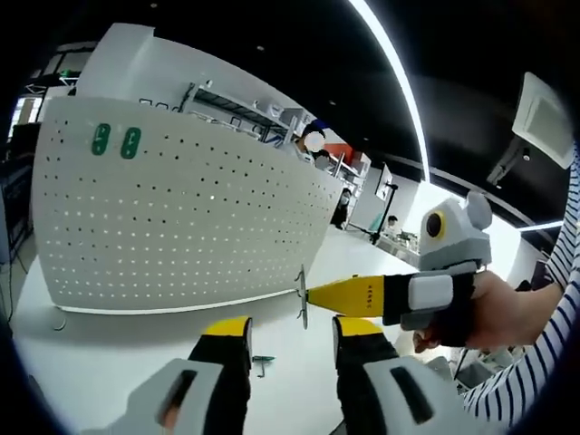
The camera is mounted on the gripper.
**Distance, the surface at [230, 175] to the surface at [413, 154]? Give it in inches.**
about 194.0 in

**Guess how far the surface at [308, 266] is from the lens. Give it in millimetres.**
about 595 mm

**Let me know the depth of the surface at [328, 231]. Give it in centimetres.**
about 175.3 cm

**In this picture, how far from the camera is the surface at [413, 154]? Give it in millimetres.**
about 3739 mm

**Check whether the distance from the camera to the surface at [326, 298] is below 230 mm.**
yes

